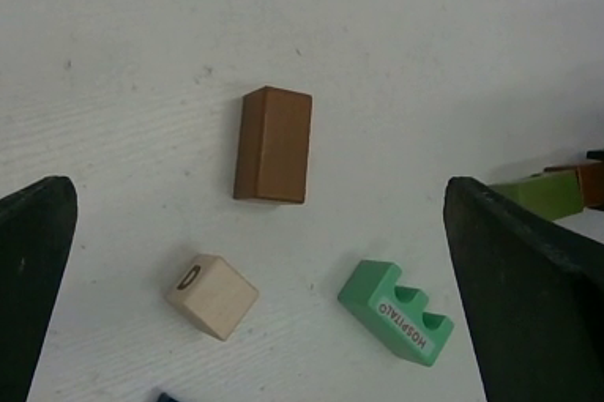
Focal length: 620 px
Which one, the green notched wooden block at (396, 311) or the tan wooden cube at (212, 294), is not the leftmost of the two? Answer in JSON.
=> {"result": "the green notched wooden block"}
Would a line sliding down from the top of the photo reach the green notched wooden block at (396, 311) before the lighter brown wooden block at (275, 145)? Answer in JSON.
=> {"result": "no"}
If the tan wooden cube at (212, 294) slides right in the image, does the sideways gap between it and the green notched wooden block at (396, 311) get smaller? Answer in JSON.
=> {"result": "yes"}
